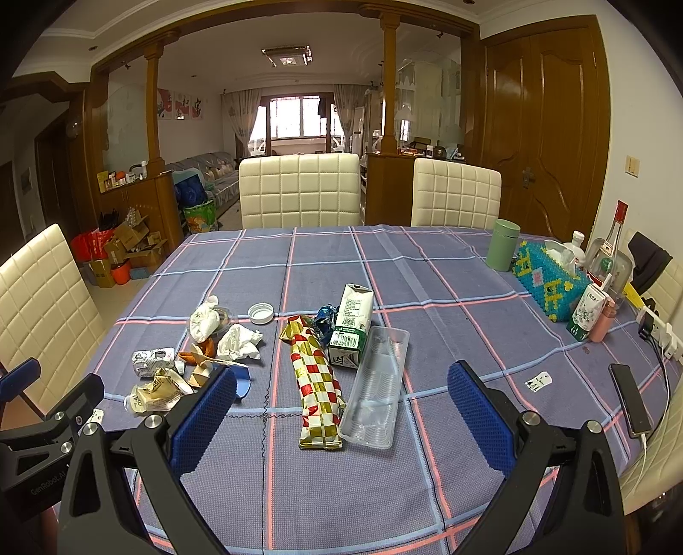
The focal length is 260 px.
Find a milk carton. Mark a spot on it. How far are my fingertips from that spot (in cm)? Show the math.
Where the fingertips would meet: pixel (343, 362), depth ≈ 12.9 cm
Milk carton: pixel (352, 326), depth ≈ 30.6 cm
Forward = object depth - fingertip depth = 30.6 - 12.9 = 17.7 cm
Right of the fingertips ≈ 1.2 cm
Down from the fingertips ≈ 0.6 cm
Straight-line distance = sqrt(forward^2 + right^2 + down^2) = sqrt(17.7^2 + 1.2^2 + 0.6^2) = 17.8 cm
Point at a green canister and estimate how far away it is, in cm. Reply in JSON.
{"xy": [506, 232], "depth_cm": 48.7}
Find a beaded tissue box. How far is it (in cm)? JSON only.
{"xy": [556, 291], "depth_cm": 36.9}
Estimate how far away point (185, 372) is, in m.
0.291
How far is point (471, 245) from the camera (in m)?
0.647
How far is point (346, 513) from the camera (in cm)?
16.7
